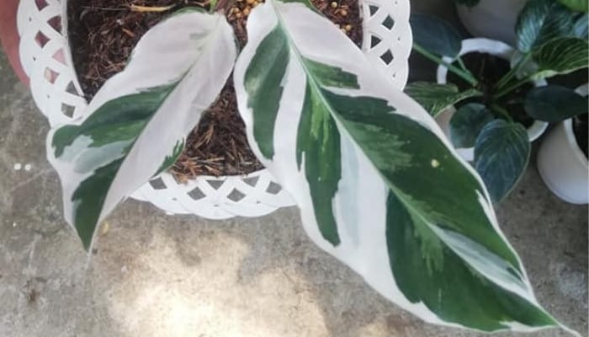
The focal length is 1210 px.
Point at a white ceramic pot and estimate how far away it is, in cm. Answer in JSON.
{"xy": [494, 51], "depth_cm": 139.8}
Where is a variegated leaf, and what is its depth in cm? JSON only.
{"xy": [141, 115], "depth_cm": 93.3}
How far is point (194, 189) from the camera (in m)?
1.110
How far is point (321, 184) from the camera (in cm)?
90.5
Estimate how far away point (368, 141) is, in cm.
90.5
